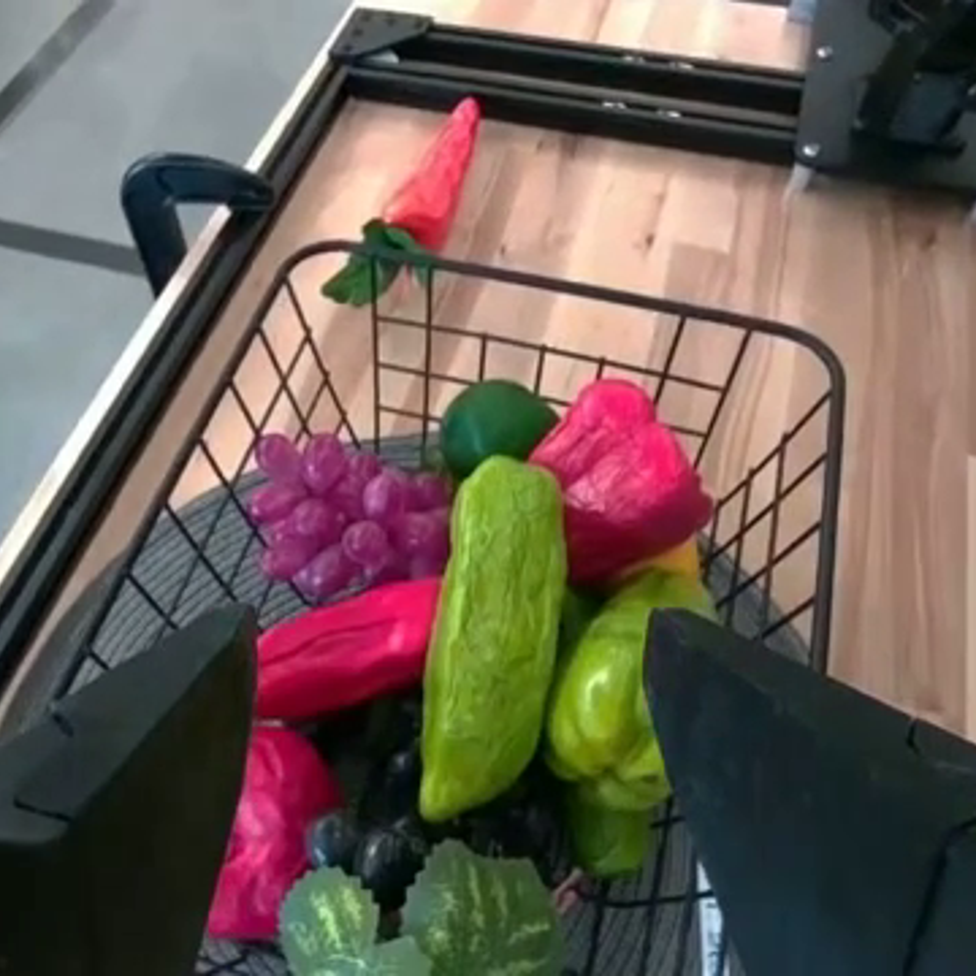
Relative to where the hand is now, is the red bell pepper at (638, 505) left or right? right
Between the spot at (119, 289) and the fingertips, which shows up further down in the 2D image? the fingertips
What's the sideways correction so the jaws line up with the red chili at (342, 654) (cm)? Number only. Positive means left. +2.8
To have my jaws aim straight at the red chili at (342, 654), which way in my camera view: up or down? down
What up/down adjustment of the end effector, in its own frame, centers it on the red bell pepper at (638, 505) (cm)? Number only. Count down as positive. +5.8
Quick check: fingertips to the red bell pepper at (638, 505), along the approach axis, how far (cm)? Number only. 20.5
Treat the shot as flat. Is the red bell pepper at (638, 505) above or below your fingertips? above
